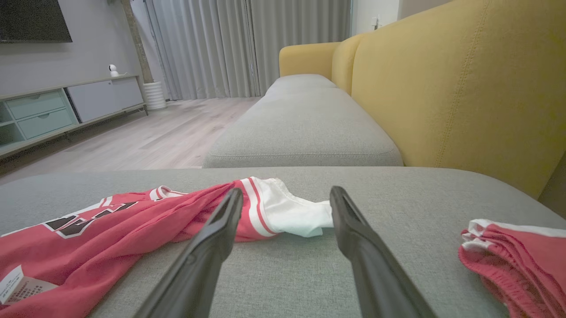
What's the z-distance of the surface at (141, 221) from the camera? The depth is 225 millimeters.
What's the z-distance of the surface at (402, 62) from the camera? The depth is 649 millimeters.
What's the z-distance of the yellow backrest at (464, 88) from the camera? The depth is 423 millimeters.
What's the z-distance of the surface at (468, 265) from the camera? The depth is 177 millimeters.
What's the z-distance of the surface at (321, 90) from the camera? The depth is 1262 millimeters.
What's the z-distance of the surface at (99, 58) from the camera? The depth is 2347 millimeters.
